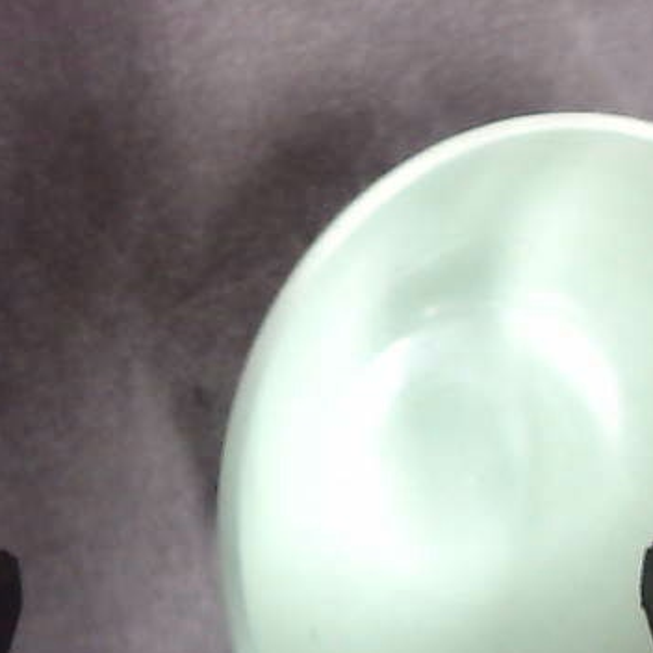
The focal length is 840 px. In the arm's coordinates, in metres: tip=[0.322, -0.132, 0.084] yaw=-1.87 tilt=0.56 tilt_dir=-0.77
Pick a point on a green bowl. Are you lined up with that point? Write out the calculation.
Green bowl: at (544, 479)
Where the gripper would land: (288, 552)
Offset right in the image ≈ 0.067 m
Offset up in the image ≈ 0.013 m
Image right, in the arm's axes = (cos(yaw), sin(yaw)) = (cos(-1.87), sin(-1.87)) = (-0.295, -0.956)
Image up, in the arm's axes = (-sin(yaw), cos(yaw)) = (0.956, -0.295)
Move = offset right × image right + offset up × image up = 0.067 × (-0.295, -0.956) + 0.013 × (0.956, -0.295) = (-0.007, -0.068) m
New position = tip + move = (0.322, -0.132) + (-0.007, -0.068) = (0.315, -0.200) m
Distance to move = √((-0.007)² + (-0.068)²) = 0.068 m
Lined up (within 0.02 m)? 0.068 ≥ 0.02, so no
